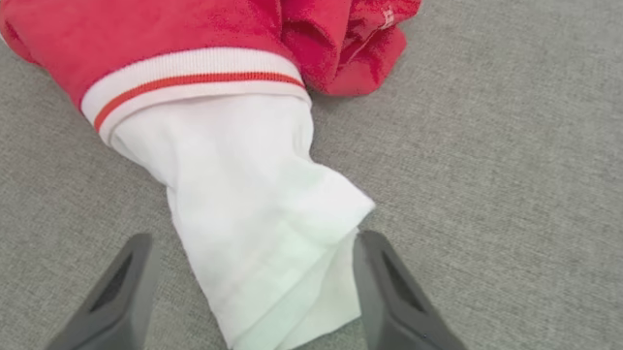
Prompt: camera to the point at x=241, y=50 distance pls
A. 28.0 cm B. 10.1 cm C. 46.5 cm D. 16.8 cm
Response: D

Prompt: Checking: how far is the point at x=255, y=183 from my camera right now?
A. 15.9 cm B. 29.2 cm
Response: A

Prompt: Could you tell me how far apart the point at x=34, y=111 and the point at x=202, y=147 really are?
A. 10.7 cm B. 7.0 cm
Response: A

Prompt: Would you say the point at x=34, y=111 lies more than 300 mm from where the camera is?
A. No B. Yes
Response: A

